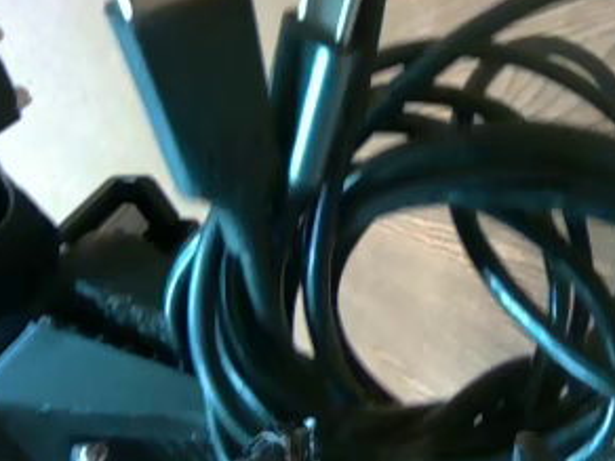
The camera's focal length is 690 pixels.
Work out whether the point at (83, 234) or the point at (270, 363) is the more distant one. Answer in a sentence.
=> The point at (83, 234) is farther.
Work out whether the point at (540, 459) or the point at (373, 321) is the more distant one. Answer in a sentence.
=> The point at (373, 321) is farther.
Work out whether the point at (102, 118) or the point at (413, 148) is the more distant one. Answer in a sentence.
=> The point at (102, 118) is farther.
Has the point at (133, 396) got more than 6.3 centimeters of space between it and the camera?
=> yes
Give the 3D distance separating the point at (270, 363) and the point at (413, 148). Use centimetres. Tell me briefly.
=> ~4.7 centimeters
So how far is the point at (133, 396) from the point at (540, 459) in centimetres? Tell me briefly.
=> Looks like 9.1 centimeters.
Not the pixel distance, the real one: how far is the point at (83, 234) from the point at (373, 321) in centimetres? Tell me briefly.
=> Around 61.6 centimeters.
